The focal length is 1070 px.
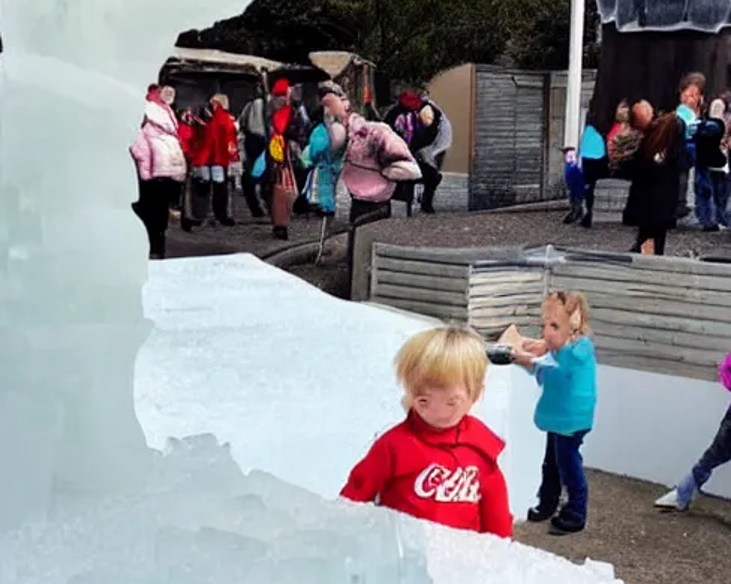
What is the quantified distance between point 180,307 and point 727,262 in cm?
303

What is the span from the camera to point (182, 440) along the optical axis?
95.7 inches

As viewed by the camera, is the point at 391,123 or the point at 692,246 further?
the point at 391,123

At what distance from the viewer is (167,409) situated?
14.2 feet

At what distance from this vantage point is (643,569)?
4.58 m

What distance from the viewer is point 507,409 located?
498cm

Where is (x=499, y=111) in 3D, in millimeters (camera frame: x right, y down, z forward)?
(1691, -2277, 13525)

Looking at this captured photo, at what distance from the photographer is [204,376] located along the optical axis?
15.5 feet

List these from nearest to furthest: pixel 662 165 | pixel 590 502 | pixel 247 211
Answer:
pixel 590 502, pixel 662 165, pixel 247 211

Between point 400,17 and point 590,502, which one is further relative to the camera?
point 400,17

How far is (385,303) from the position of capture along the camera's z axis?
22.9 ft

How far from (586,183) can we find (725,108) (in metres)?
1.45

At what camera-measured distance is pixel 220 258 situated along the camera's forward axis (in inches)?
284

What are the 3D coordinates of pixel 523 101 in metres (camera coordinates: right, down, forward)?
(2.01, -2.43, 13.66)

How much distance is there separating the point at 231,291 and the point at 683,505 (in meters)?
2.81

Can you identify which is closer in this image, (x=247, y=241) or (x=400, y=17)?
(x=247, y=241)

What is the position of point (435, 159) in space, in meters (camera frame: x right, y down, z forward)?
(0.74, -1.40, 11.36)

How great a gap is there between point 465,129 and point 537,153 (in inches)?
38.4

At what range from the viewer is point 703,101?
1003cm

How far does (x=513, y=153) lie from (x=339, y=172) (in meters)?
4.69

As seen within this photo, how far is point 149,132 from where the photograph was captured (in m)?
8.15

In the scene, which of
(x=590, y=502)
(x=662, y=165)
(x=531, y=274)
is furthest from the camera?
(x=662, y=165)

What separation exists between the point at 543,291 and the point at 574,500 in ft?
6.45
